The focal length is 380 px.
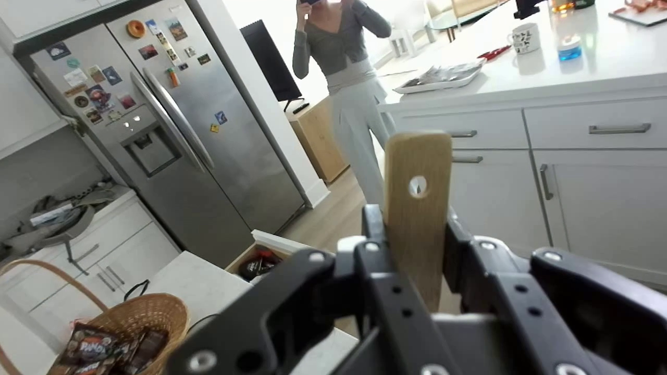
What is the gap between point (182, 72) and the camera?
2295 mm

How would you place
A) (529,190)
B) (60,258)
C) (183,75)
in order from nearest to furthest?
1. (529,190)
2. (60,258)
3. (183,75)

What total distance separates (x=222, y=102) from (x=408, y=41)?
3319 mm

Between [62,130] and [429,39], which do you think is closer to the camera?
[62,130]

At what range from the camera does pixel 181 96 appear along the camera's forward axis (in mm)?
2305

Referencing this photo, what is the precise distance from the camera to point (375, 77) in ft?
6.15

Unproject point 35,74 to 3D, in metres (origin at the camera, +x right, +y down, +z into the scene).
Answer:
(-1.556, -0.590, 1.983)

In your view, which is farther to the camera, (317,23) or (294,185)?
(294,185)

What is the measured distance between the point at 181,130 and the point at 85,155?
695 millimetres

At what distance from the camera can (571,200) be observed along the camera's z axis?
1.37 m

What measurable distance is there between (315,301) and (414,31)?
558.8 centimetres

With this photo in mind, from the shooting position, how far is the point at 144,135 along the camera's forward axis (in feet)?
7.24

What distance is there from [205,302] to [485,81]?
1186 mm

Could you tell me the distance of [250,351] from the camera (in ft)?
0.28

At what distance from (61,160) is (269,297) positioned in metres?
2.82

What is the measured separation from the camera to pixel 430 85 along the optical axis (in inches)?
59.77

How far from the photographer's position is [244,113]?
2.60m

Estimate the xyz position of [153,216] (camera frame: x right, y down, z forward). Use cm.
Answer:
(-111.8, 17.3, 234.5)

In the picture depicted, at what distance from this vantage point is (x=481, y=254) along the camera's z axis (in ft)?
0.40

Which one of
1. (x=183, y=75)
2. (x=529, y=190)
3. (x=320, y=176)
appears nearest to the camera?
(x=529, y=190)

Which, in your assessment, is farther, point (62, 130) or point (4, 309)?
point (62, 130)

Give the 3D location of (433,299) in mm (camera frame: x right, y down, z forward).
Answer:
(39, 44, 152)

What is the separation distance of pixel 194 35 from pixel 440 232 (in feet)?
8.32
